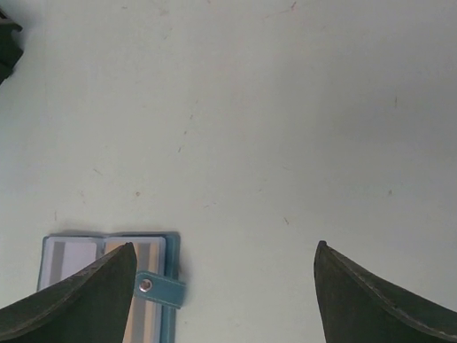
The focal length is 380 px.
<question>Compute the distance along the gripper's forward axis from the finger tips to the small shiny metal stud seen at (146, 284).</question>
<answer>Roughly 62 mm</answer>
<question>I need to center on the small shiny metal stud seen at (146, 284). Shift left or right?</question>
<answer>Left</answer>
